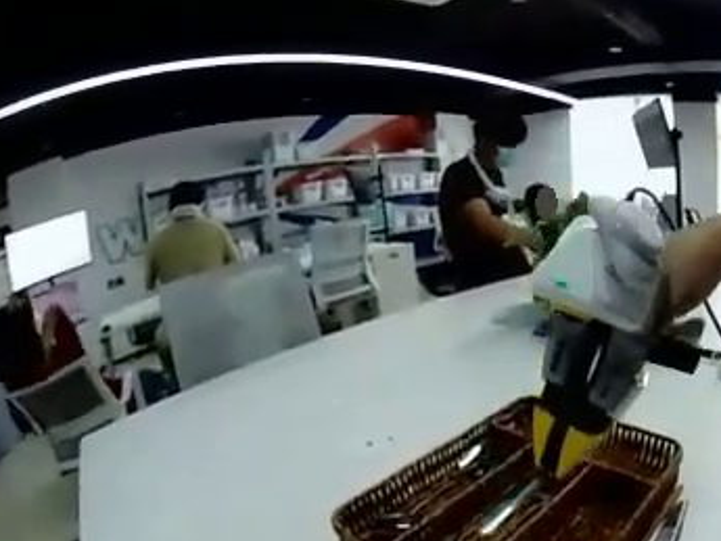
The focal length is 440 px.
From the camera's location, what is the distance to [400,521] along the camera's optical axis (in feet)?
1.389

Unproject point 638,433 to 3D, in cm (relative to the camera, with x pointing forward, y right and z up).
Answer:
(44.6, 34.7, -19.4)

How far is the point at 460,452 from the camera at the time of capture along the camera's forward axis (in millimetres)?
515

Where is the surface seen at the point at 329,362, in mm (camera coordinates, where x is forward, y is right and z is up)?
(1024, -75, -211)

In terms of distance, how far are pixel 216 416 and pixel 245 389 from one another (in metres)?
0.123

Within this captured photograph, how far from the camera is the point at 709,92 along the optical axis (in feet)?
12.534

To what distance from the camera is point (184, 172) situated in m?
5.112

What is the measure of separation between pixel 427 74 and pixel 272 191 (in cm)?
247.5

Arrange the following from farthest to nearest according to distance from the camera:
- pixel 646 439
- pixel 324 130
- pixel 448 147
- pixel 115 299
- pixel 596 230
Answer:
pixel 448 147 > pixel 324 130 > pixel 115 299 > pixel 646 439 > pixel 596 230

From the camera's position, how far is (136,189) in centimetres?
488.0

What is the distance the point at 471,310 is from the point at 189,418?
0.832 meters

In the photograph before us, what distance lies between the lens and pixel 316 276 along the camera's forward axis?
2.943 metres

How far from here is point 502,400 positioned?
0.686m

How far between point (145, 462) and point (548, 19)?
4.518m

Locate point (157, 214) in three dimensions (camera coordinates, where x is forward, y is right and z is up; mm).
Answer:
(5019, -2494, 821)

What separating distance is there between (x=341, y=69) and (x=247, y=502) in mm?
5355

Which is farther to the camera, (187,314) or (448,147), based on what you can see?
(448,147)

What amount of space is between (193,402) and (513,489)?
746 mm

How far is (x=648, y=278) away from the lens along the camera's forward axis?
0.208m

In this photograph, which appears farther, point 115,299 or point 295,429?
point 115,299

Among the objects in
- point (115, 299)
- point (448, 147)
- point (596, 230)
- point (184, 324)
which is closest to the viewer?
point (596, 230)

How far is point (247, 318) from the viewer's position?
4.245ft

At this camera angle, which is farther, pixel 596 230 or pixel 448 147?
pixel 448 147
